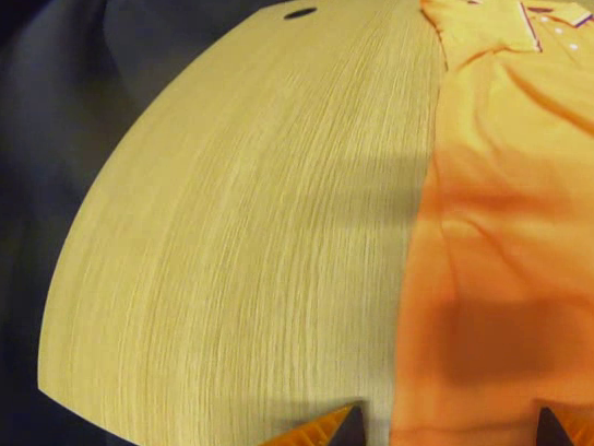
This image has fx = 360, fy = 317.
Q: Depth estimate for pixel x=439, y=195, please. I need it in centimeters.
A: ~19.6 centimeters
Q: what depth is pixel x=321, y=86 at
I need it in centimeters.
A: ~31.6 centimeters
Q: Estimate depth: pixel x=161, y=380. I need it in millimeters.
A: ~208 millimeters
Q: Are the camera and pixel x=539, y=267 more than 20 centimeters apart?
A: no
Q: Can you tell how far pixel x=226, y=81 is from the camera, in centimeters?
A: ~40.7 centimeters
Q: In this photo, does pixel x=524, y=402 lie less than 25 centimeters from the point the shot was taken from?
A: yes
